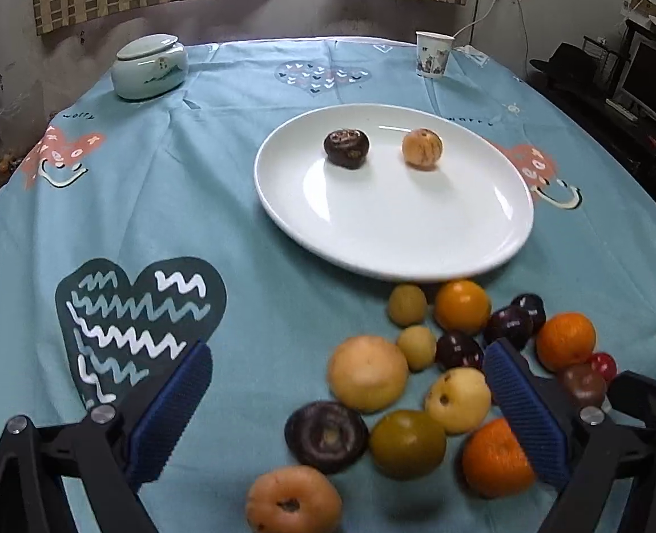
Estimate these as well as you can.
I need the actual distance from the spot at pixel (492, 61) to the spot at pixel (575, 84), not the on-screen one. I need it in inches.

24.1 inches

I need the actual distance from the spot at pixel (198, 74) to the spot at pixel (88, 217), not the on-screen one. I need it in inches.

14.8 inches

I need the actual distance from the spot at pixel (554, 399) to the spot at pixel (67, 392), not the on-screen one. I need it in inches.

9.6 inches

